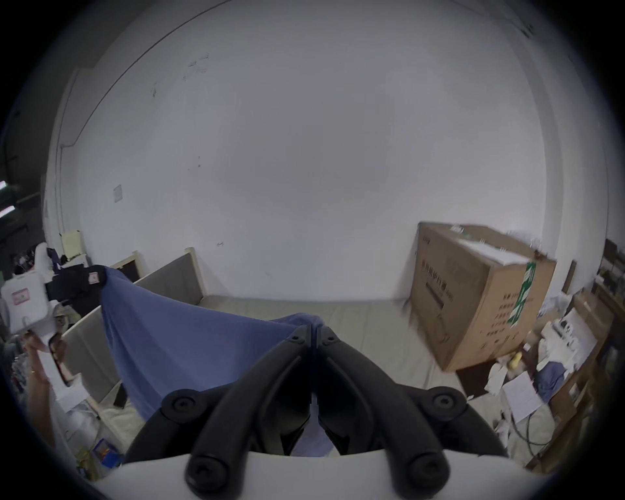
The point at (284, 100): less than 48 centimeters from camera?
No
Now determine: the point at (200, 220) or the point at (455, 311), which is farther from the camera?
The point at (200, 220)
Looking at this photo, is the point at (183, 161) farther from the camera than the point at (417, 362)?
Yes
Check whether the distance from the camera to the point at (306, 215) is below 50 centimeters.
No
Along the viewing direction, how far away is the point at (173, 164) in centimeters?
100.4 centimeters
